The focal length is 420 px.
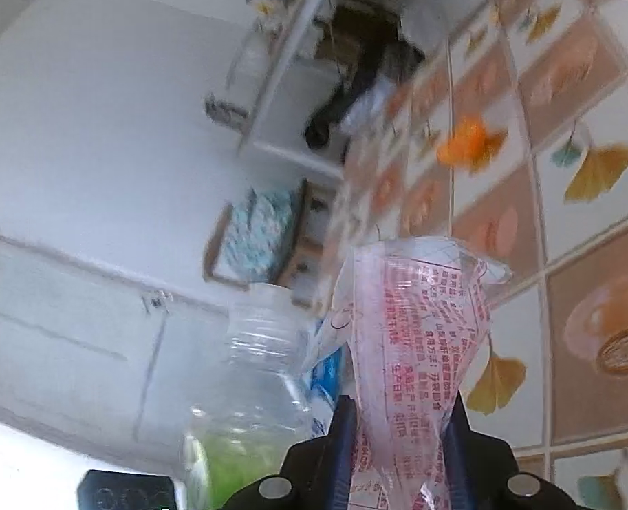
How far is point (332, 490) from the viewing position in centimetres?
7.2

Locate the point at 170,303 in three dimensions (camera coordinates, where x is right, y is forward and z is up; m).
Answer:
(-0.720, 2.023, -0.220)

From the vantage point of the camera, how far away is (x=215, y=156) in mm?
2165

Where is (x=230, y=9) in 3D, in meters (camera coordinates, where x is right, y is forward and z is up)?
(-0.618, 2.422, 1.611)

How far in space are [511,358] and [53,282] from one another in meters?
2.163

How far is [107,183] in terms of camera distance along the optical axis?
78.23 inches

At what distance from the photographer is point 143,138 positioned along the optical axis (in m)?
2.104

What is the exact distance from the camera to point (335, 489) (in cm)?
7.3

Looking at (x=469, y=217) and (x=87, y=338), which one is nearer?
(x=469, y=217)

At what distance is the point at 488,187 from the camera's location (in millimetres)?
298

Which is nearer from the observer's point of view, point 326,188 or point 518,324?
point 518,324

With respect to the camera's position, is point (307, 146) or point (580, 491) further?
point (307, 146)

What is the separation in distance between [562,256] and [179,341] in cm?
198.2

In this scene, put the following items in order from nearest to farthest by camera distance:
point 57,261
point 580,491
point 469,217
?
1. point 580,491
2. point 469,217
3. point 57,261

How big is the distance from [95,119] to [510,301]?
7.906 feet

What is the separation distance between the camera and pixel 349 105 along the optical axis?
1448mm

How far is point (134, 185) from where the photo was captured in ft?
6.630

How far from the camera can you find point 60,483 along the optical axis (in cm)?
128.7

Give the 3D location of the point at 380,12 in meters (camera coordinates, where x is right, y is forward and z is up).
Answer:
(0.291, 2.012, 1.322)

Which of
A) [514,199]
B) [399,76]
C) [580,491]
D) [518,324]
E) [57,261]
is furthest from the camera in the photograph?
[57,261]

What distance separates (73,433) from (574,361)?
2.039m

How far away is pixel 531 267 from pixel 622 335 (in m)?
0.082

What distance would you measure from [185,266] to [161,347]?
405mm
